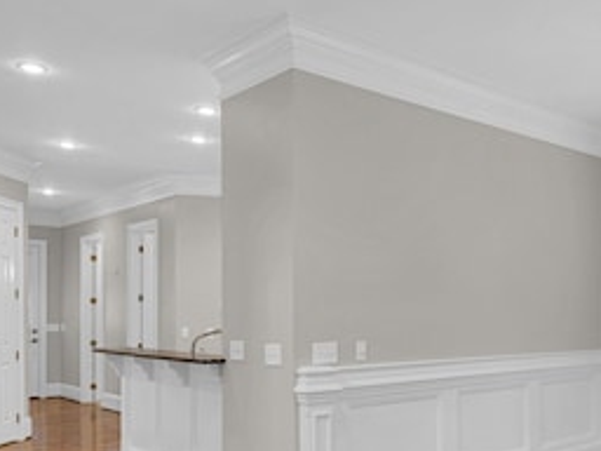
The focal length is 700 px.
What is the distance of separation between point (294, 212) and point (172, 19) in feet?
4.08

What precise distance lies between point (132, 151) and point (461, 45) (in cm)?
437

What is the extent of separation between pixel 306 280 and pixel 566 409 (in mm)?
2813

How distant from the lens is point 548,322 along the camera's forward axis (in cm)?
541

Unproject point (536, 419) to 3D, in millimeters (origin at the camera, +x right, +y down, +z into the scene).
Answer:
(1869, 1532, 5189)

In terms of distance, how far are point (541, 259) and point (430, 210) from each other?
130cm

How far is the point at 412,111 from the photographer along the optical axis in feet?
15.5

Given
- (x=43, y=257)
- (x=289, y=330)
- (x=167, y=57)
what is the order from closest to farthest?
(x=289, y=330), (x=167, y=57), (x=43, y=257)

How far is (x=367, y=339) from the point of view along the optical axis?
4.33 metres

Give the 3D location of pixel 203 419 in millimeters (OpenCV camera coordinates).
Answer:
(-660, 1373, 4995)

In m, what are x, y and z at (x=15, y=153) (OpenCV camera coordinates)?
(-2.80, -0.66, 8.02)

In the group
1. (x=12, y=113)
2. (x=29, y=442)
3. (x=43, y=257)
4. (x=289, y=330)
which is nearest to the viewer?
(x=289, y=330)

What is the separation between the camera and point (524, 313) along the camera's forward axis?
5.25 meters

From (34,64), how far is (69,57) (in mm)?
334

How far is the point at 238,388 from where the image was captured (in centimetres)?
449

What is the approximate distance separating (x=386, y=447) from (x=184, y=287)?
5.12 m

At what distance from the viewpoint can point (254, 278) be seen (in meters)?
4.44

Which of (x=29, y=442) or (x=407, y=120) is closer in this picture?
(x=407, y=120)

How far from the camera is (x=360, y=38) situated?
4.31m

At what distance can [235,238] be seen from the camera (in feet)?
15.2

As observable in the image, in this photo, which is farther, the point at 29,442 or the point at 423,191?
the point at 29,442

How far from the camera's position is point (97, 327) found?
427 inches

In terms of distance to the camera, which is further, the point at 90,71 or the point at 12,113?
the point at 12,113
